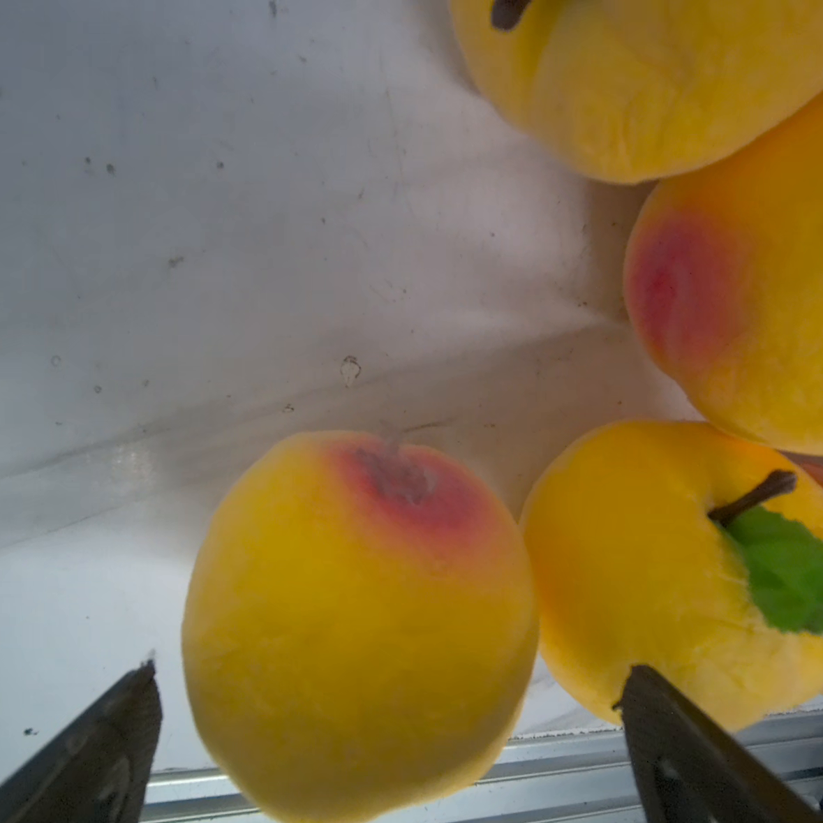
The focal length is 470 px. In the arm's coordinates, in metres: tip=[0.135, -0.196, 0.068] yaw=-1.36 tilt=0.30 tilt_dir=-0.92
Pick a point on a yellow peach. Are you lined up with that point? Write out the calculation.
Yellow peach: at (361, 630)
Spot straight below the gripper: (375, 685)
Error right in the image ≈ -0.004 m
Error up in the image ≈ 0.023 m
Image right, in the arm's axes = (cos(yaw), sin(yaw)) = (cos(-1.36), sin(-1.36)) = (0.209, -0.978)
Image up, in the arm's axes = (-sin(yaw), cos(yaw)) = (0.978, 0.209)
Move = error right × image right + error up × image up = -0.004 × (0.209, -0.978) + 0.023 × (0.978, 0.209) = (0.022, 0.009) m
New position = tip + move = (0.135, -0.196) + (0.022, 0.009) = (0.157, -0.187) m
Length of the move = √(0.022² + 0.009²) = 0.024 m
Lined up (within 0.02 m)? 0.024 ≥ 0.02, so no
